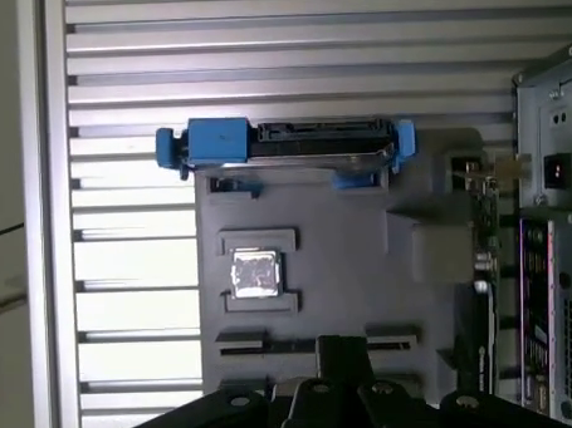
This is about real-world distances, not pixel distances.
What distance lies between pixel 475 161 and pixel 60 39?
320 millimetres

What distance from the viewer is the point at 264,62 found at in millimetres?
375

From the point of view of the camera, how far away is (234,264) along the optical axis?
0.362 meters

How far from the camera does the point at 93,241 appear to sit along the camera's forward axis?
1.271 feet

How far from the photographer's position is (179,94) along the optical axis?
0.380m

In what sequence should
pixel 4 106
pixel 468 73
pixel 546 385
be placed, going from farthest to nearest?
pixel 4 106, pixel 468 73, pixel 546 385

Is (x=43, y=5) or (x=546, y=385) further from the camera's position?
(x=43, y=5)

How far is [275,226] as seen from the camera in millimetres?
370

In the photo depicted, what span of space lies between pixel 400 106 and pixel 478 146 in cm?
6.6

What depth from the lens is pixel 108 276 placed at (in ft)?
1.272

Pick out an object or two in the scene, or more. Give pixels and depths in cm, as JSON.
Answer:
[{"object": "ram", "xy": [262, 338], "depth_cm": 36.2}, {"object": "square silver processor chip", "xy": [254, 271], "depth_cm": 36.2}]

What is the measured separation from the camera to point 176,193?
0.383m

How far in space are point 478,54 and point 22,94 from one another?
13.74 inches

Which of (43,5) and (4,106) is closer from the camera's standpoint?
(43,5)

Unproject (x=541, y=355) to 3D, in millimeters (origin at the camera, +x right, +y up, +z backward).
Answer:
(176, -98, -335)

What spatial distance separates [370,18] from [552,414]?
0.308 metres

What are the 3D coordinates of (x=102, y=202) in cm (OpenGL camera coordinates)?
(-14.0, 0.9, -38.6)

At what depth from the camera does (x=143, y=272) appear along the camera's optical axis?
38.6 cm
